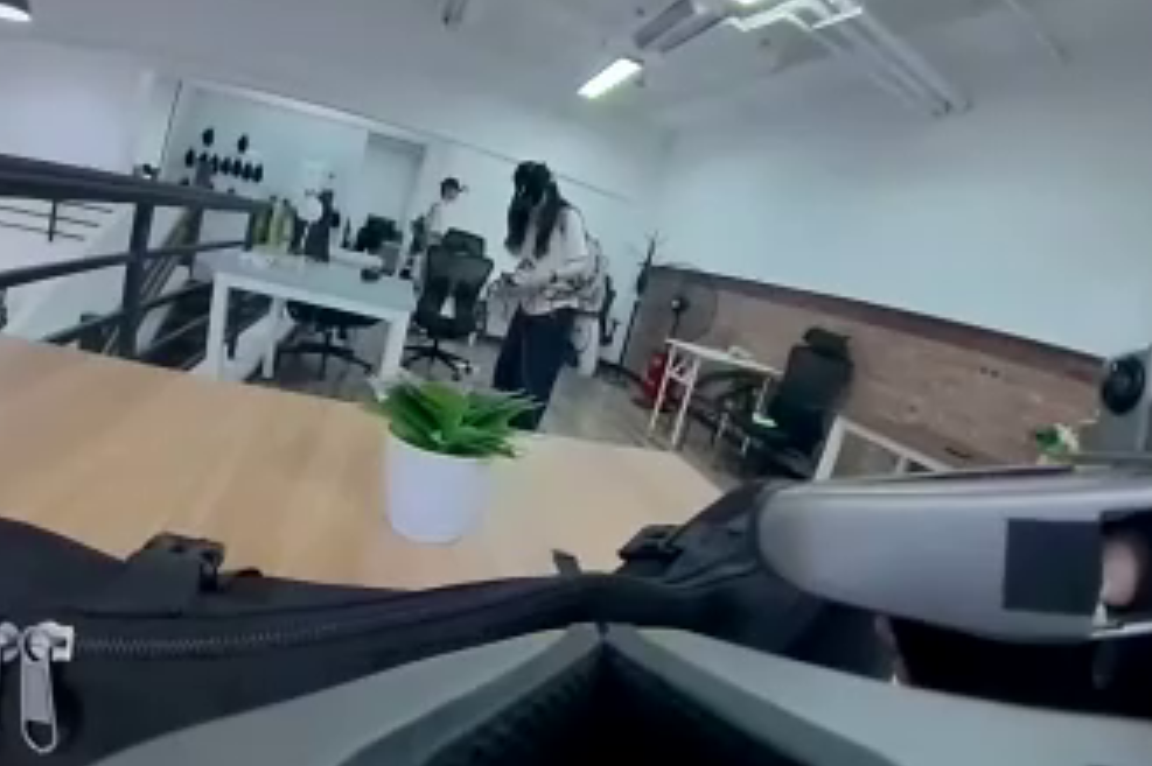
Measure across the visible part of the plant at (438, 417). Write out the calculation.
Actual size ≈ 12.3 cm
Opposite edges: (375, 406), (513, 431)
Size in pixels = √((513 - 375)² + (431 - 406)²) = 140 px
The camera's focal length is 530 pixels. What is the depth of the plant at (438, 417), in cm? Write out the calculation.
Distance from the camera = focal length × actual size / size in pixels = 530 × 12.3 / 140 = 46.6 cm
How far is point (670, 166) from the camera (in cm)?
555.3
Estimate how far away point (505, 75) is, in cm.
522.1
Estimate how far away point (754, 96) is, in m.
4.287
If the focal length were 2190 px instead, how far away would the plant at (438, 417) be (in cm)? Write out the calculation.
Distance from the camera = focal length × actual size / size in pixels = 2190 × 12.3 / 140 = 192.4 cm
